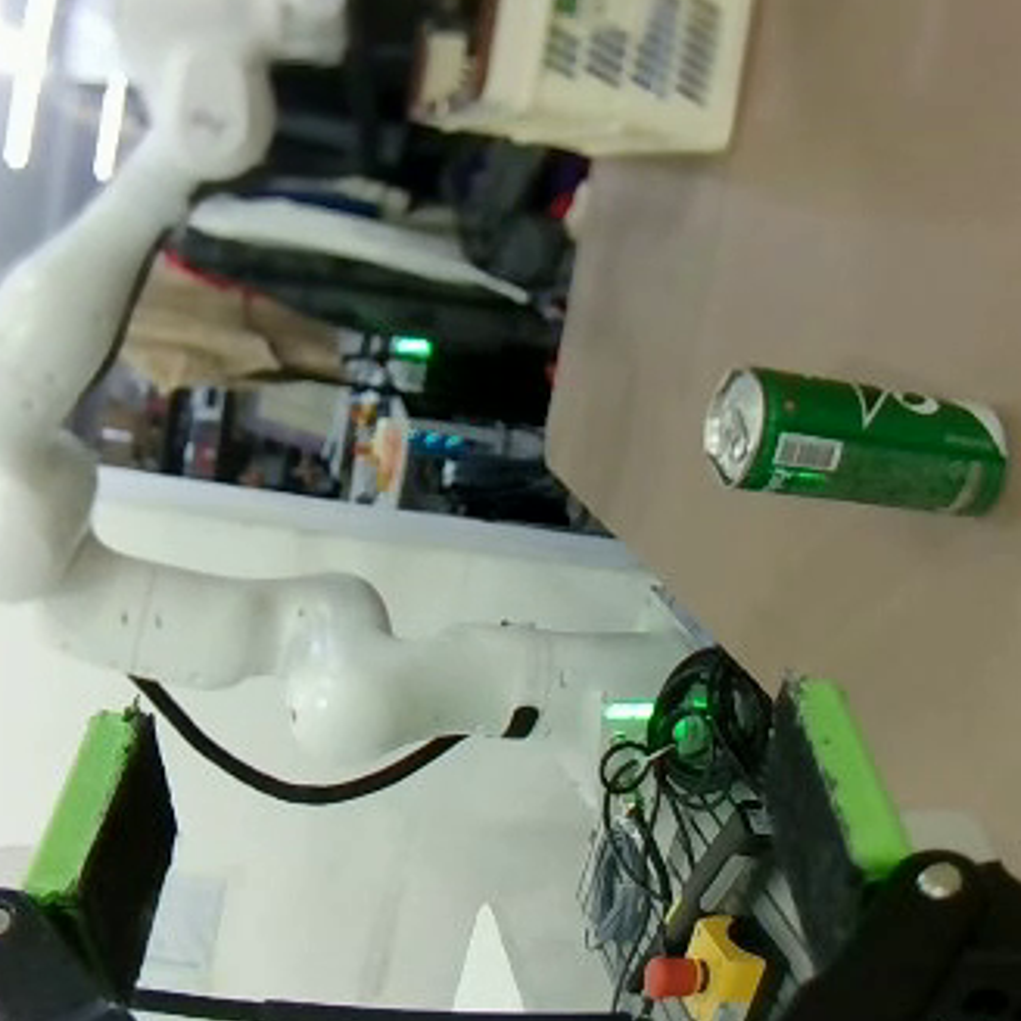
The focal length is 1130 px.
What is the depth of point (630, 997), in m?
0.897
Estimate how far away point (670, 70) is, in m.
0.805
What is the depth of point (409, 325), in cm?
203.5
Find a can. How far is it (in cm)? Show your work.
Location: (782, 434)
Opposite edges: (849, 498), (862, 384)
Size in pixels = sqrt((862 - 849)^2 + (498 - 384)^2) = 115 px
True size ≈ 4.8 cm
Distance = focal length * true size / size in pixels = 1130 * 4.8 / 115 = 47.2 cm
